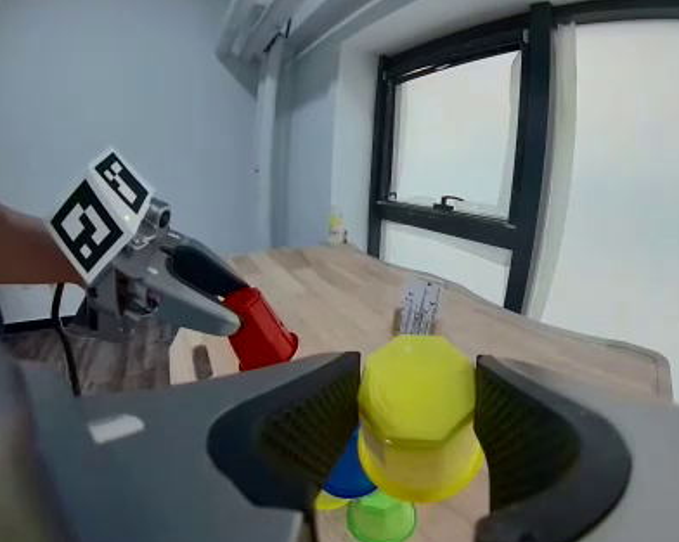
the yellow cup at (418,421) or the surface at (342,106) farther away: surface at (342,106)
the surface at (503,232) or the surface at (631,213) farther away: surface at (503,232)
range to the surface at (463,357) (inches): 4
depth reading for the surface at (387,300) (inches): 29
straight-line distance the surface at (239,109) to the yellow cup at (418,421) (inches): 91
